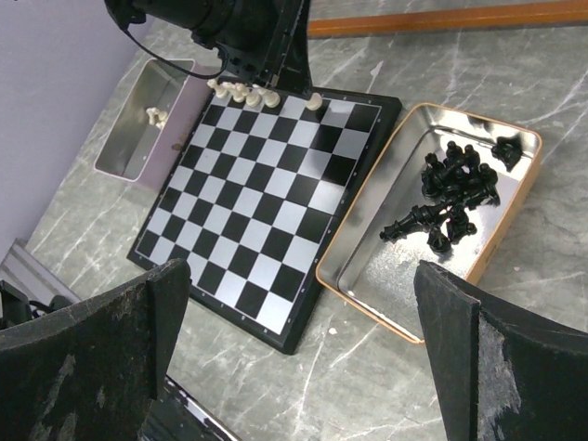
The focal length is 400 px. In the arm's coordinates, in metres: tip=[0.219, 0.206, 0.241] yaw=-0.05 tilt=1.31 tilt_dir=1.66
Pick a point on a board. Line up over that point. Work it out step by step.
Board: pixel (272, 166)
Going straight down, the gripper lands at: (432, 341)
Error right in the image: about -0.156 m
Error up in the image: about 0.200 m
Image right, in the arm's axes = (cos(yaw), sin(yaw)) = (cos(-0.05), sin(-0.05)) = (0.999, -0.050)
Image up, in the arm's axes = (-sin(yaw), cos(yaw)) = (0.050, 0.999)
Move = error right * image right + error up * image up = -0.156 * (0.999, -0.050) + 0.200 * (0.050, 0.999) = (-0.146, 0.208) m
Target = tip + move = (0.219, 0.206) + (-0.146, 0.208) = (0.073, 0.414) m
Distance to move = sqrt((-0.146)^2 + 0.208^2) = 0.254 m
Lined up already (within 0.02 m)? 0.254 >= 0.02, so no
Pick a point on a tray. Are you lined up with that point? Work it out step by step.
Tray: pixel (365, 266)
Going straight down, the gripper lands at: (432, 341)
Error right in the image: about -0.057 m
Error up in the image: about 0.073 m
Image right, in the arm's axes = (cos(yaw), sin(yaw)) = (cos(-0.05), sin(-0.05)) = (0.999, -0.050)
Image up, in the arm's axes = (-sin(yaw), cos(yaw)) = (0.050, 0.999)
Move = error right * image right + error up * image up = -0.057 * (0.999, -0.050) + 0.073 * (0.050, 0.999) = (-0.053, 0.076) m
Target = tip + move = (0.219, 0.206) + (-0.053, 0.076) = (0.166, 0.282) m
Distance to move = sqrt((-0.053)^2 + 0.076^2) = 0.093 m
Lined up (within 0.02 m)? 0.093 >= 0.02, so no
